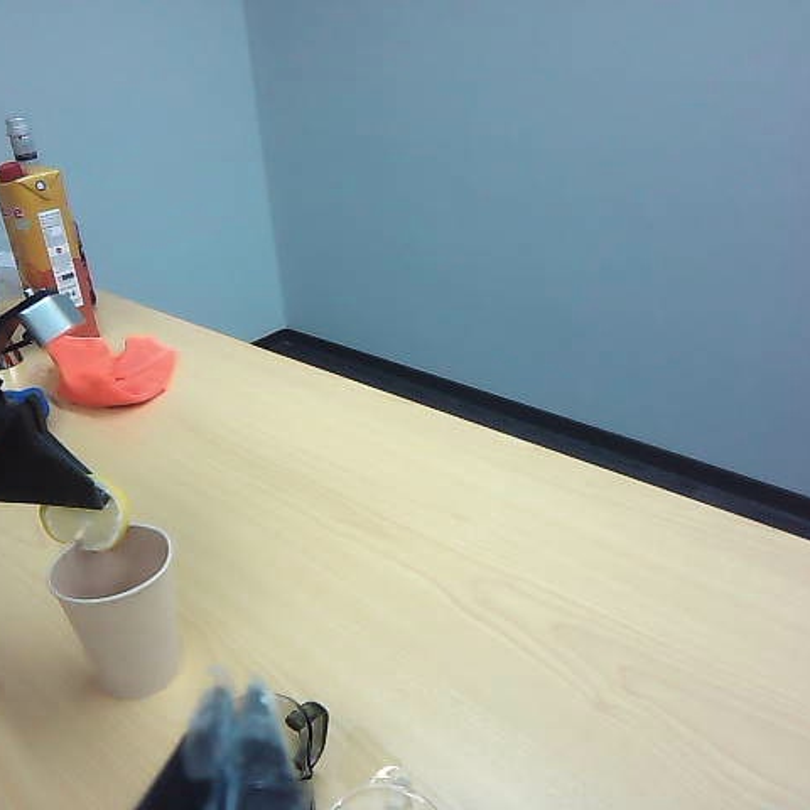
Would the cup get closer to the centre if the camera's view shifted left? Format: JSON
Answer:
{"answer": "yes"}
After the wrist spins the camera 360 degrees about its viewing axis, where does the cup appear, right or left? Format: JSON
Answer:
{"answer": "left"}
